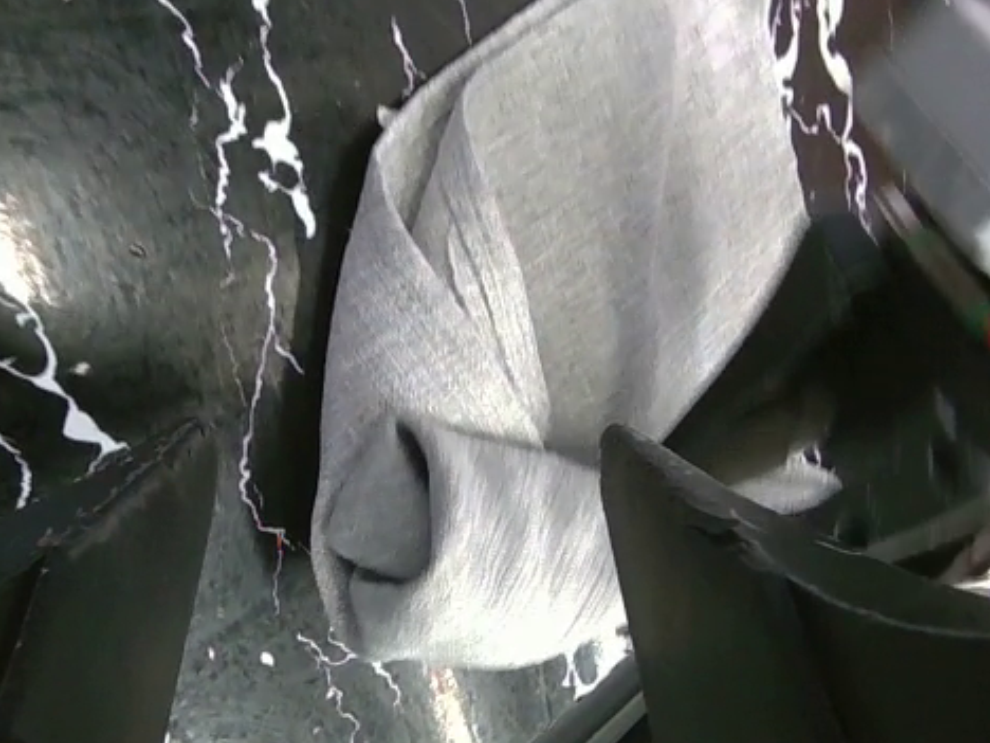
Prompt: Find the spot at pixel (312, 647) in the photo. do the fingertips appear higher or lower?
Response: Higher

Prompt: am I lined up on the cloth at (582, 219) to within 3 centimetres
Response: No

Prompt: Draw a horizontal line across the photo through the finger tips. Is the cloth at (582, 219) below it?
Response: No

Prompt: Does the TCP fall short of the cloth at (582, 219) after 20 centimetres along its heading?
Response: No

